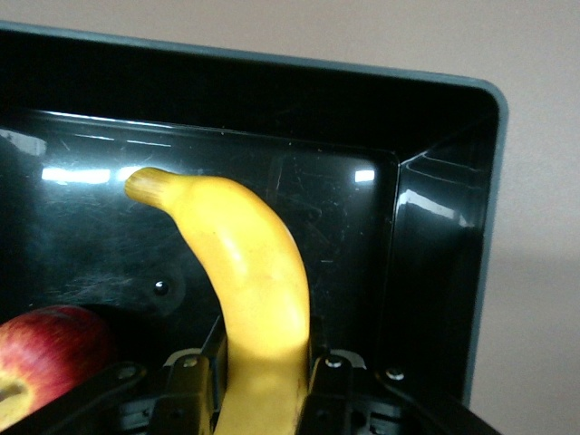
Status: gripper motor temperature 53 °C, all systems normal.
I wonder if point <203, 278> is further away from the camera than the box wall seen at <435, 254>. (yes/no) Answer: yes
Camera distance of the banana seen at <256, 272> in centimetres? Answer: approximately 13.1 centimeters
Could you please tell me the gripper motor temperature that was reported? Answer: 53 °C
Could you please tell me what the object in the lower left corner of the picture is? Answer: It is a red apple, or a realistic imitation of one.
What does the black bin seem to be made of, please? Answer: The black bin seems to be made of shiny plastic.
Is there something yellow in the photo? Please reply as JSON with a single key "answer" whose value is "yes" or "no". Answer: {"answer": "yes"}
